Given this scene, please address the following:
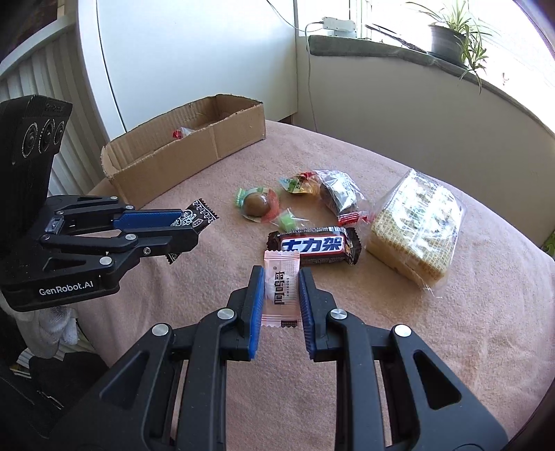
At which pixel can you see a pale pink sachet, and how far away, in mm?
(282, 288), 121 mm

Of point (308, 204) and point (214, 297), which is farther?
point (308, 204)

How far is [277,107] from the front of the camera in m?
0.678

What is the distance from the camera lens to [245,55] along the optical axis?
0.461m

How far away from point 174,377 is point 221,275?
0.120 meters

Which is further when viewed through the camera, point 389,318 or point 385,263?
point 385,263

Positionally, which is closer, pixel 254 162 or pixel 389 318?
pixel 389 318

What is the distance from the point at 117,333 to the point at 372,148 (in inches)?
30.75

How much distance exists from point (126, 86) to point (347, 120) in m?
0.656

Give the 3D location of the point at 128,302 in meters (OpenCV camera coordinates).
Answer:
(-0.139, 0.078, 0.152)

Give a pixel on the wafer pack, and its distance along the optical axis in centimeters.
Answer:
(415, 231), 15.0 centimeters

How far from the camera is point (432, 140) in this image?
1.637 ft

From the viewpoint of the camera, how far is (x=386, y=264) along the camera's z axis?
0.566 ft

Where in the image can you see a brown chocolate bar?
(314,245)

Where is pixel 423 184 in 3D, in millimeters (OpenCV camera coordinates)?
(148, -36, 180)

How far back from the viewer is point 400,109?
20.17 inches

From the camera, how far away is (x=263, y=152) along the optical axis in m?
0.309

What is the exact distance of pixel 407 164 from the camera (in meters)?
0.601

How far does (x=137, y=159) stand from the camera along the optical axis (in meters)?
0.331

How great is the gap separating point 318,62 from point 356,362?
2.582 feet
